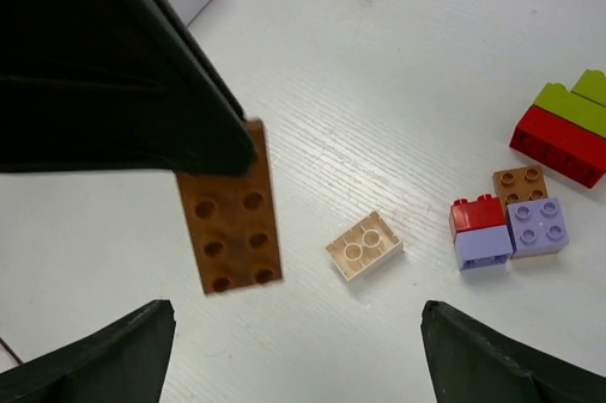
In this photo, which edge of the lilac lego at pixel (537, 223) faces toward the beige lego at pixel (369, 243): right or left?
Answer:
Left
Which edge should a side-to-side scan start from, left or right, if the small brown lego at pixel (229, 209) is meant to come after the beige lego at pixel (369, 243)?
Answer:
Right
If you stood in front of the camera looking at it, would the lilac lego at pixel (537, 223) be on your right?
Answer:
No
